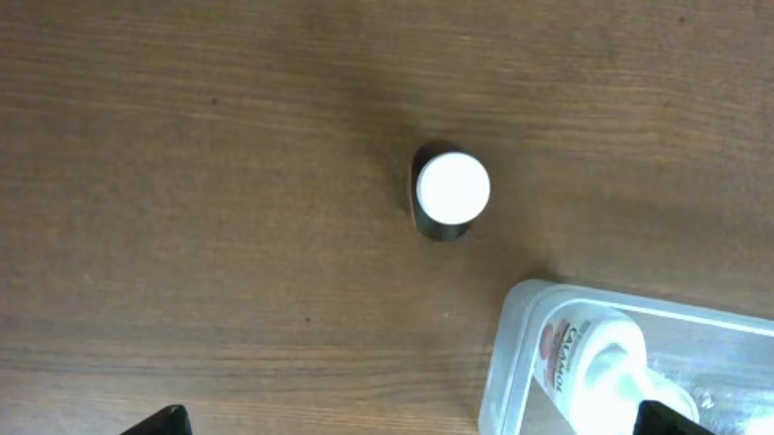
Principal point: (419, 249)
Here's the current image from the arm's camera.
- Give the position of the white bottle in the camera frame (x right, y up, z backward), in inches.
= 3.1, -2.3, -9.1
